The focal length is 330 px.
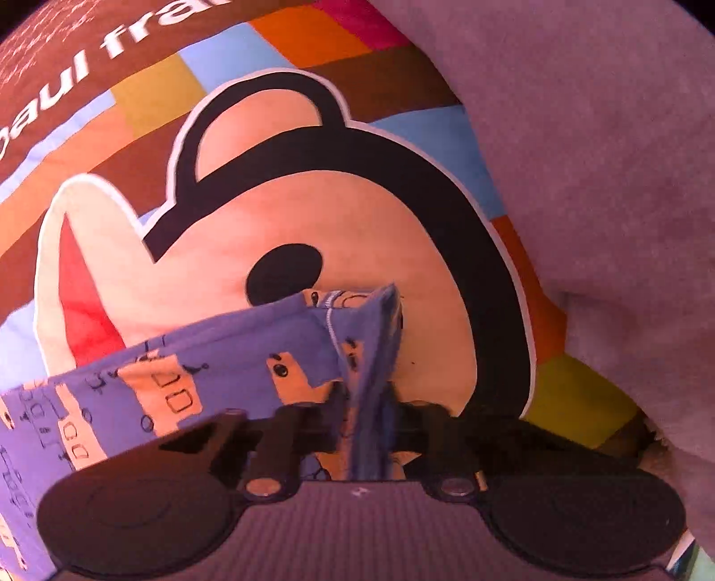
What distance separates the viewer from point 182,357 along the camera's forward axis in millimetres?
160

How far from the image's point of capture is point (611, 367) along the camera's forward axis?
115mm

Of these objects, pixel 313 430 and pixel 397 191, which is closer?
pixel 313 430

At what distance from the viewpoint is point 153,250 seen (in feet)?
0.559

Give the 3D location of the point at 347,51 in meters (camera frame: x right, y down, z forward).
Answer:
(-0.010, -0.185, 0.184)

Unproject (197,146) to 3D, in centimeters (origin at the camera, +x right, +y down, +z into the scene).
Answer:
(-10.6, -10.5, 17.6)

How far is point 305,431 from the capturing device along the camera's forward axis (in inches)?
3.40

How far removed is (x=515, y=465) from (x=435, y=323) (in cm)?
11.6

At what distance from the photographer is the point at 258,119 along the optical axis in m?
0.179

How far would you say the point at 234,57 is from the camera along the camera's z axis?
18.1 cm

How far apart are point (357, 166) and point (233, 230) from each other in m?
0.081

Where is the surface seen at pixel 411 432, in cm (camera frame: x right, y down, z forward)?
(1.5, 3.6, 9.2)

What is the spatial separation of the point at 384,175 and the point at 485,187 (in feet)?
0.204

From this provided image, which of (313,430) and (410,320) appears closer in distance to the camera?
(313,430)

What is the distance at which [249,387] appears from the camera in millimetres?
163

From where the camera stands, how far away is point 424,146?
182 millimetres

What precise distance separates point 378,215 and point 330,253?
0.113 feet

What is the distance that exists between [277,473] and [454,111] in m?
0.219

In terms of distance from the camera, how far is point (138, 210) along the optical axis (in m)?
0.171

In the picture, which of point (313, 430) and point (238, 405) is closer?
point (313, 430)

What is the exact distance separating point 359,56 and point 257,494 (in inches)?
9.91
